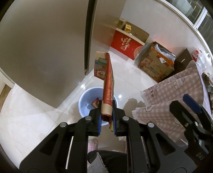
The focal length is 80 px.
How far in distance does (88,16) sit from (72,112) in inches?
28.15

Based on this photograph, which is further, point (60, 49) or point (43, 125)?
point (43, 125)

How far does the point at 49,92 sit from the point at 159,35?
4.219 ft

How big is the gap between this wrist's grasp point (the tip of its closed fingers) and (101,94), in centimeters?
45.8

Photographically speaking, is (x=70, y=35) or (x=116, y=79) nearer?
(x=70, y=35)

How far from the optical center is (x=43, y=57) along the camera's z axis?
23.4cm

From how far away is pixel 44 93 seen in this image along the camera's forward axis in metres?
0.34

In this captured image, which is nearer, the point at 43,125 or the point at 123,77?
the point at 43,125

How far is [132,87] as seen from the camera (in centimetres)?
89.4

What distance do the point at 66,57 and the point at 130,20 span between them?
1010mm

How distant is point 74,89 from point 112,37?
0.67 m

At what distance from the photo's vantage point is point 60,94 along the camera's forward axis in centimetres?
53.0

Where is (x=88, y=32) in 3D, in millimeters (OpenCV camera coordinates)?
(-116, -305, 432)

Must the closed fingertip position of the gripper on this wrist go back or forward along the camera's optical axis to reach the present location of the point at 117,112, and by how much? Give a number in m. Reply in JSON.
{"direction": "back", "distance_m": 0.044}

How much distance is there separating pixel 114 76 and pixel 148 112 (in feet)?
2.08

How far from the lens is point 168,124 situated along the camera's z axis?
0.705 ft

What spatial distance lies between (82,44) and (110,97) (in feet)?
1.41

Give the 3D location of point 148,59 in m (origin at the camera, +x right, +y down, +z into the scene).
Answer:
(0.494, -0.279, 0.878)

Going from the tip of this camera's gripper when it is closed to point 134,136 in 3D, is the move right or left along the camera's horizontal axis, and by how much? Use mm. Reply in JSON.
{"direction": "right", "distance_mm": 22}

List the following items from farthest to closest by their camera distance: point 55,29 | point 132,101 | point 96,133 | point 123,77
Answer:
1. point 123,77
2. point 132,101
3. point 55,29
4. point 96,133

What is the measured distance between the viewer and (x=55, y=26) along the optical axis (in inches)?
7.48

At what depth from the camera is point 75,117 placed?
0.62 meters

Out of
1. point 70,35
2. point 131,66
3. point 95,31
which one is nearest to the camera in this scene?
point 70,35

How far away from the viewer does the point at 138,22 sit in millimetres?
817

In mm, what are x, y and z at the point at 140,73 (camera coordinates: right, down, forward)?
(436, -120, 1019)

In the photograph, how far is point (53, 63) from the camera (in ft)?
0.99

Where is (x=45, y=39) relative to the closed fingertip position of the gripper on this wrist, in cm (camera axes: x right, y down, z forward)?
(-20.9, -18.0, 5.8)
